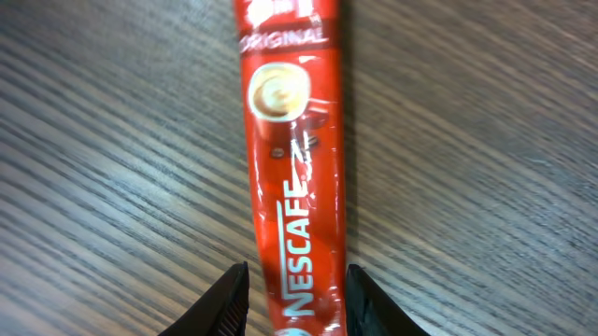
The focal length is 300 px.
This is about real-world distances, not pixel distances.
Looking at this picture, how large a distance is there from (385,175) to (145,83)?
0.086 meters

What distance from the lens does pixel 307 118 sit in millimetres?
85

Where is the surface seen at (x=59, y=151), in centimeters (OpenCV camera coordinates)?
(-9.2, -0.6, 11.7)

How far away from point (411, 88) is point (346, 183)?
0.115ft

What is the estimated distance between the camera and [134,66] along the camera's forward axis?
0.102m

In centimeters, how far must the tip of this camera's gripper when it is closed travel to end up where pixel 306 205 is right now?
2.4

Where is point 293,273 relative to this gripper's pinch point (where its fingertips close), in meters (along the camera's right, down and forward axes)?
(0.000, -0.001, 0.001)

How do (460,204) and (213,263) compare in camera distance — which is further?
(213,263)

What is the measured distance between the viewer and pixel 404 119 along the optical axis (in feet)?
0.298

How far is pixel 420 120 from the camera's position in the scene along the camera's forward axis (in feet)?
0.295

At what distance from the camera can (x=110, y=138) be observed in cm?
11.1

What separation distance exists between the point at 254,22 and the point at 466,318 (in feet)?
0.383

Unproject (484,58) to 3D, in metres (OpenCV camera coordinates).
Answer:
(0.052, -0.030, 0.083)

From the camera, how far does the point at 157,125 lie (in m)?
0.106

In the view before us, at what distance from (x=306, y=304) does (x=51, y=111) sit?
0.382ft

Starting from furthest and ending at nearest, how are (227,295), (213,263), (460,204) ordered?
(213,263) → (460,204) → (227,295)

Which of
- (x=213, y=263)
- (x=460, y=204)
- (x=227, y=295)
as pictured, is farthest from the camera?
(x=213, y=263)

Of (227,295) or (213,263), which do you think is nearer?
(227,295)

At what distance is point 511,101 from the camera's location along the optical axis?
84 mm

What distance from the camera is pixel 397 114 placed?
3.57 inches

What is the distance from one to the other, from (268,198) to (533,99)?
80 millimetres

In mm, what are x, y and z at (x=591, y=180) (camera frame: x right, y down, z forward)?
(84, 4, 86)

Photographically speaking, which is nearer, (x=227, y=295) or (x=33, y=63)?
(x=227, y=295)

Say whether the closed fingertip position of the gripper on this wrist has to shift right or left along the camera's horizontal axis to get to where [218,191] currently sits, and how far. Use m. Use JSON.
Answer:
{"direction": "left", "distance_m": 0.028}

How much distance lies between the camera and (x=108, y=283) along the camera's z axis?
12.9 centimetres

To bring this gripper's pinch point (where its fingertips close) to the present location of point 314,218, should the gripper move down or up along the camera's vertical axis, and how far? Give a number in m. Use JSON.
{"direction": "up", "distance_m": 0.019}

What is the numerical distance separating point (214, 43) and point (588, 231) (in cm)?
12.7
